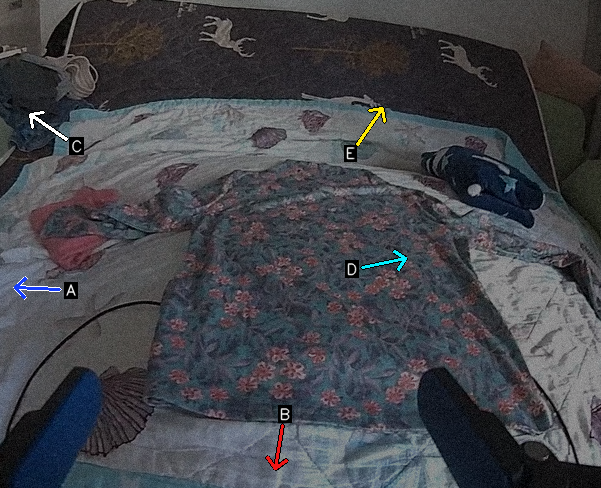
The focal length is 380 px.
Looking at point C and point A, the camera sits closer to point A.
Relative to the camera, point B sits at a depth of 24.7 cm.
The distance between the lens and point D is 50.0 cm.
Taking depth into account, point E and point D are 80.6 cm apart.
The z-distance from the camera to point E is 115.2 cm.
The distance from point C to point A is 77.2 cm.
